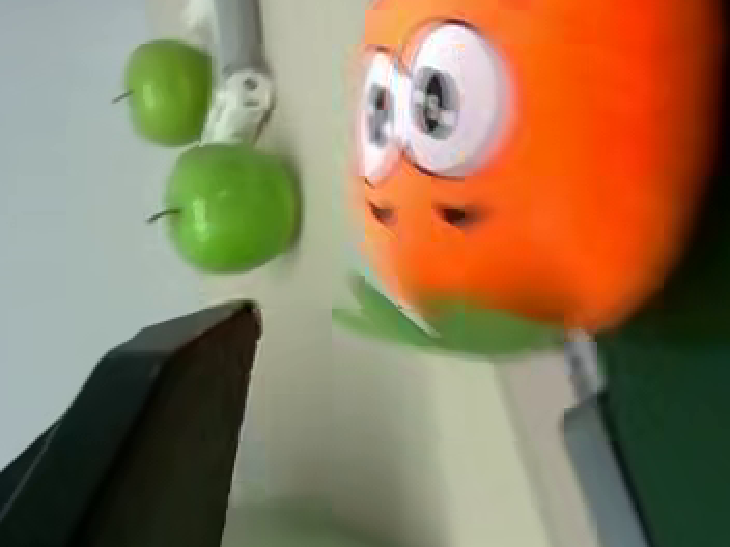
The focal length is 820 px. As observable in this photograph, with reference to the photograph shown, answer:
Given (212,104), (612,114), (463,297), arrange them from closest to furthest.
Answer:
(612,114), (463,297), (212,104)

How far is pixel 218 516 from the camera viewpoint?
0.09 m

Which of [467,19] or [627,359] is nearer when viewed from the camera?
[467,19]

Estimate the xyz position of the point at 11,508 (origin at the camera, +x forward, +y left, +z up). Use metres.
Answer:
(0.065, 0.026, -0.018)

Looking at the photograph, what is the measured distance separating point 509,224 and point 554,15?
2.8cm

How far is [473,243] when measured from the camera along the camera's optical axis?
11.7 cm

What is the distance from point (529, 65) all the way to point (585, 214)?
0.02 metres

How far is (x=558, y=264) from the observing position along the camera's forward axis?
0.11 meters

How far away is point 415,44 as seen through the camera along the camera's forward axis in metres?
0.12

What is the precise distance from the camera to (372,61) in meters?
0.14

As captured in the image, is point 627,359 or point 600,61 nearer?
point 600,61

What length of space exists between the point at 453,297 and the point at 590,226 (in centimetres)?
2.9

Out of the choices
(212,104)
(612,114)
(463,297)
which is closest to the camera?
(612,114)

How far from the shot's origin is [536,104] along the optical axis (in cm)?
10.3

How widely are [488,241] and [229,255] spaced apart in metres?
0.34

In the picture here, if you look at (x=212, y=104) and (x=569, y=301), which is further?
(x=212, y=104)

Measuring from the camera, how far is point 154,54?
574 millimetres

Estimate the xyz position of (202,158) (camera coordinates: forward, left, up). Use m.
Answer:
(0.451, 0.086, 0.062)

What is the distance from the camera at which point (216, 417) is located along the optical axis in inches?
3.53

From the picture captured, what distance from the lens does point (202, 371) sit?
85mm

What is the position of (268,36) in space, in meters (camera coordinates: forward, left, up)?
(0.504, 0.057, 0.143)
